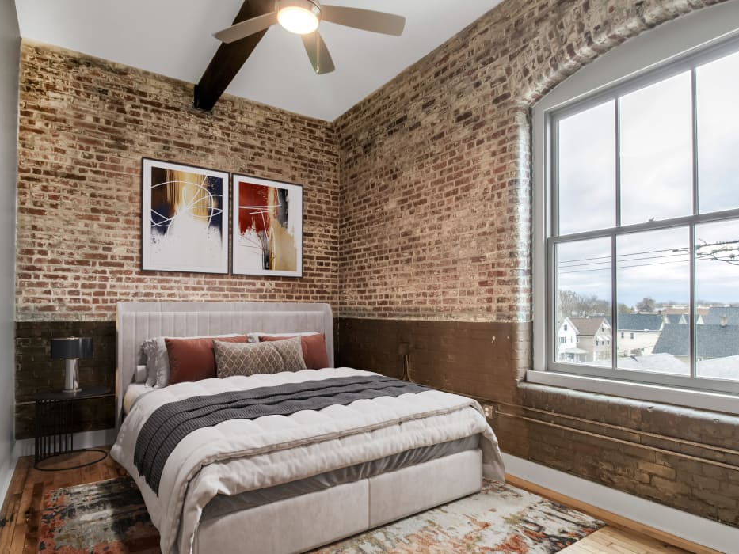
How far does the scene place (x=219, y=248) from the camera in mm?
5203

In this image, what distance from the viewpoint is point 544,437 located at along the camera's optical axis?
3557 millimetres

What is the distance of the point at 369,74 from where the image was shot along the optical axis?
5.06 metres

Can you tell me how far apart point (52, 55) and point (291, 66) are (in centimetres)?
220

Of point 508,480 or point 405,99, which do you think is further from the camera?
point 405,99

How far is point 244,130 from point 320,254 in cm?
170

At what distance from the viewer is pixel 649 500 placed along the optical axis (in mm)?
2903

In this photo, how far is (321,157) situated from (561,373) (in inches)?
154

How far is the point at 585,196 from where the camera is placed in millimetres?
3627

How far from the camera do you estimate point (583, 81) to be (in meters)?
3.56

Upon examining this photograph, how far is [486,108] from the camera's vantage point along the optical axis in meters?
4.07

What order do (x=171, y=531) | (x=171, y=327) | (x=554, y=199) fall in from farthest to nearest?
(x=171, y=327) > (x=554, y=199) > (x=171, y=531)

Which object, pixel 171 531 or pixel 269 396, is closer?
pixel 171 531

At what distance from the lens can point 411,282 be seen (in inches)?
192

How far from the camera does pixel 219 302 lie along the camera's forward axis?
16.8 feet

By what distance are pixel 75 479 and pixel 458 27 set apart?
488cm

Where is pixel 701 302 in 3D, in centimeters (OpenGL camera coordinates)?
(205, -16, -289)

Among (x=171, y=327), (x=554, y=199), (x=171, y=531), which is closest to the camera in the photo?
(x=171, y=531)

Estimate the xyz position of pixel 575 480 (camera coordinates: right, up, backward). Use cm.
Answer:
(146, -145, -333)

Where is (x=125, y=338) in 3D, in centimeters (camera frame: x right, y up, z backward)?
(-229, -58, -449)

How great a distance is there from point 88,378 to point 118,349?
42 cm

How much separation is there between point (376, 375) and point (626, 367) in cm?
200

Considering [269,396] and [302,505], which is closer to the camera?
[302,505]
